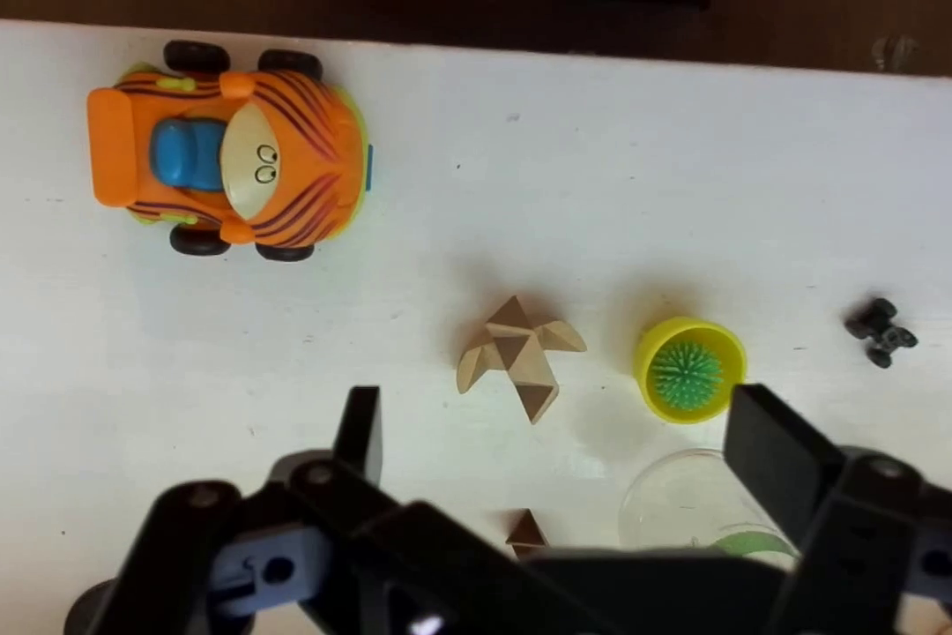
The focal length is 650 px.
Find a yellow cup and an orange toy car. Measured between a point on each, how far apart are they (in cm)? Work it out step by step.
Yellow cup: pixel (649, 369), depth: about 34.9 cm
Orange toy car: pixel (300, 151), depth: about 27.3 cm
Difference in the image plane: about 19.8 cm
Depth difference = 34.9 - 27.3 = 7.6 cm
Straight-line distance = sqrt(difference in the image plane^2 + depth difference^2) = sqrt(19.8^2 + 7.6^2) = 21.2 cm
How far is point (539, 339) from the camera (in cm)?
34.6
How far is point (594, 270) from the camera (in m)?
0.354
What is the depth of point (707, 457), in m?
0.393
